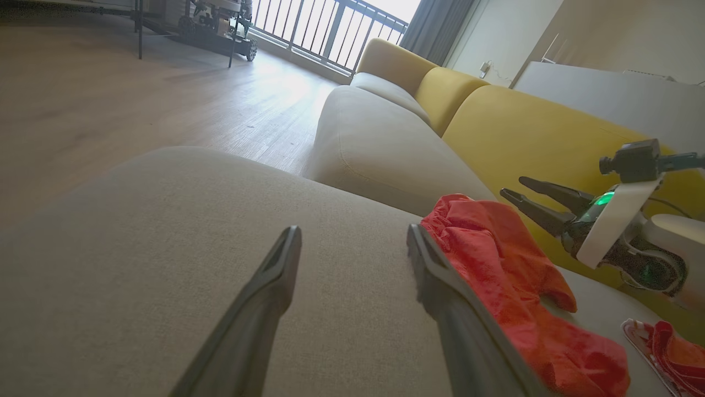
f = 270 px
Operator: Could you work out the distance between the surface at (200, 101) and the garment seen at (495, 264) (cm)? Round it. Answer in JSON.
Robot: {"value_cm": 147}
Operator: Could you work out the distance between the surface at (470, 59) and the surface at (623, 94) (cm)? Round it. Answer in JSON.
Robot: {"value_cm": 154}
Operator: Could you work out the distance between the surface at (234, 80) and the surface at (189, 92) (cm)? Round it. Answer in JSON.
Robot: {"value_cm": 48}
Operator: Could you work out the distance between the surface at (314, 266) and the surface at (193, 69) (cm)? Round it. Answer in JSON.
Robot: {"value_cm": 188}
Operator: what depth is the garment seen at (495, 264) at
Measure in cm. Round it. Answer in JSON.
Robot: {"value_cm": 30}
Operator: Are the camera and the surface at (234, 80) separated by more than 90 cm? Answer in JSON.
Robot: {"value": true}
Operator: If I'm looking through this camera, how far away is the surface at (193, 69) (cm)? Round it. Answer in JSON.
Robot: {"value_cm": 166}
